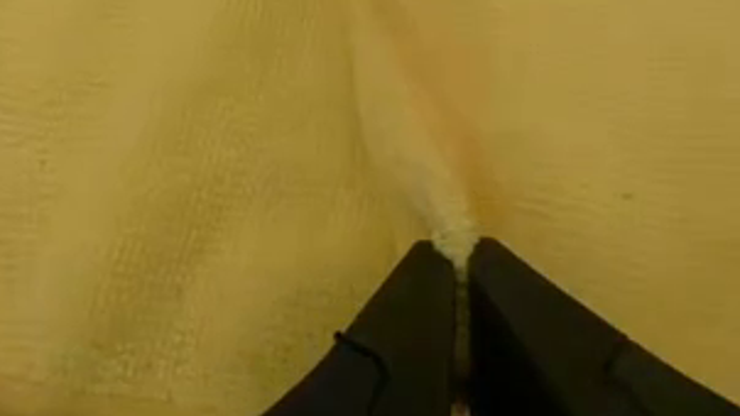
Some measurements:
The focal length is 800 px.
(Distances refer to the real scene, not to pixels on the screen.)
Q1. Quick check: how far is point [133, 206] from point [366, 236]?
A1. 3.5 cm

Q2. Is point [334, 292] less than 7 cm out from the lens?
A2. no

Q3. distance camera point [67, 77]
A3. 12.5 cm

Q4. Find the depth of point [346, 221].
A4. 12.0 cm

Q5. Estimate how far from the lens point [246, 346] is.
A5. 11.6 cm

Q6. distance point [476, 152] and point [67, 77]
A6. 6.5 cm

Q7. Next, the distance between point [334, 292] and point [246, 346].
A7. 1.5 cm

